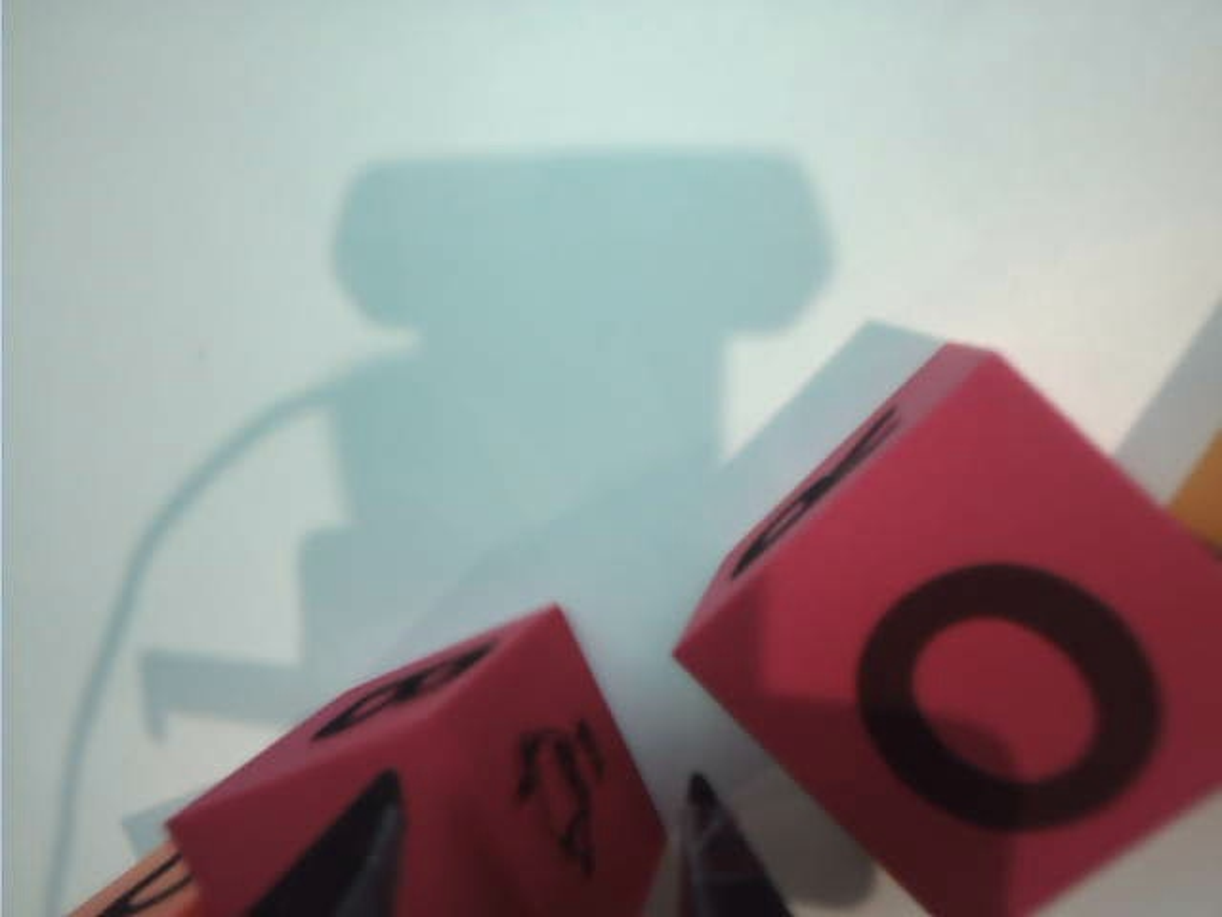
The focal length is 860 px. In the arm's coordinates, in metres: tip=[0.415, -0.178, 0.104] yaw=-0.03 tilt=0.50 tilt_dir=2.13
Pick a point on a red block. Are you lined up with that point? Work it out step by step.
Red block: pixel (965, 631)
Going straight down, the gripper lands at: (681, 638)
Offset right in the image ≈ 0.043 m
Offset up in the image ≈ 0.020 m
Image right, in the arm's axes = (cos(yaw), sin(yaw)) = (cos(-0.03), sin(-0.03)) = (1.000, -0.030)
Image up, in the arm's axes = (-sin(yaw), cos(yaw)) = (0.030, 1.000)
Move = offset right · image right + offset up · image up = 0.043 · (1.000, -0.030) + 0.020 · (0.030, 1.000) = (0.044, 0.019) m
Target = tip + move = (0.415, -0.178) + (0.044, 0.019) = (0.459, -0.159) m
Length of the move = √(0.044² + 0.019²) = 0.048 m
Lined up (within 0.02 m)? 0.048 ≥ 0.02, so no
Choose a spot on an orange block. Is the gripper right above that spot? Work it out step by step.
Orange block: pixel (155, 889)
Going straight down, the gripper lands at: (681, 638)
Offset right in the image ≈ -0.087 m
Offset up in the image ≈ -0.047 m
Image right, in the arm's axes = (cos(yaw), sin(yaw)) = (cos(-0.03), sin(-0.03)) = (1.000, -0.030)
Image up, in the arm's axes = (-sin(yaw), cos(yaw)) = (0.030, 1.000)
Move = offset right · image right + offset up · image up = -0.087 · (1.000, -0.030) + (-0.047) · (0.030, 1.000) = (-0.088, -0.044) m
Target = tip + move = (0.415, -0.178) + (-0.088, -0.044) = (0.327, -0.222) m
Length of the move = √((-0.088)² + (-0.044)²) = 0.098 m
Lined up (within 0.02 m)? 0.098 ≥ 0.02, so no
